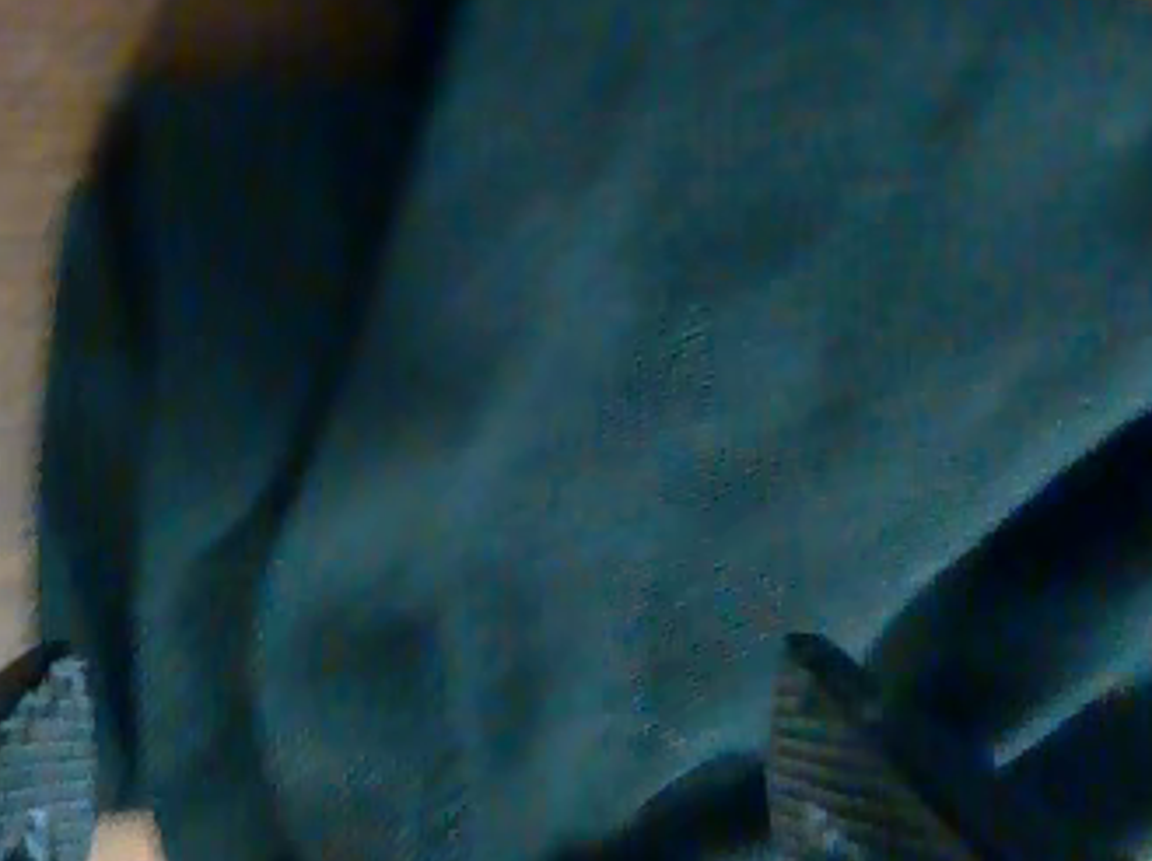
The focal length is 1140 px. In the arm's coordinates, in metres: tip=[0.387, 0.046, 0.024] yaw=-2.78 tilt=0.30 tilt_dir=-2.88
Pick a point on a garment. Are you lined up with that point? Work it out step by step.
Garment: pixel (842, 299)
Where the gripper would land: (347, 495)
Offset right in the picture ≈ 0.060 m
Offset up in the picture ≈ 0.012 m
Picture right, in the arm's axes = (cos(yaw), sin(yaw)) = (cos(-2.78), sin(-2.78)) = (-0.935, -0.354)
Picture up, in the arm's axes = (-sin(yaw), cos(yaw)) = (0.354, -0.935)
Move = offset right * picture right + offset up * picture up = 0.060 * (-0.935, -0.354) + 0.012 * (0.354, -0.935) = (-0.052, -0.032) m
Target = tip + move = (0.387, 0.046) + (-0.052, -0.032) = (0.335, 0.014) m
Distance to move = sqrt((-0.052)^2 + (-0.032)^2) = 0.061 m
Lined up (within 0.02 m)? 0.061 >= 0.02, so no
